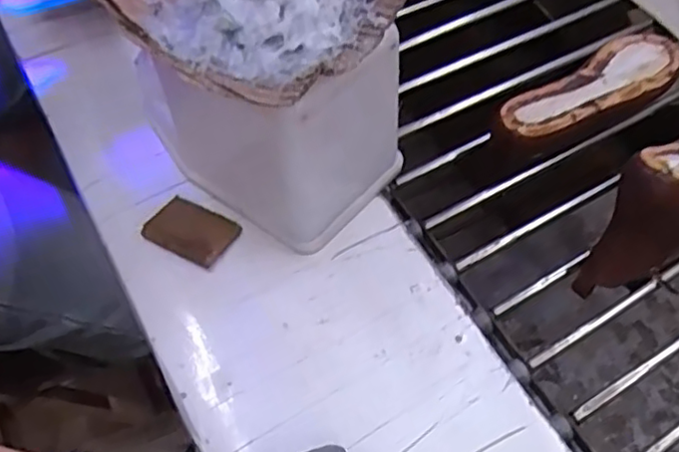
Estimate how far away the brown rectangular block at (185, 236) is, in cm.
56.7
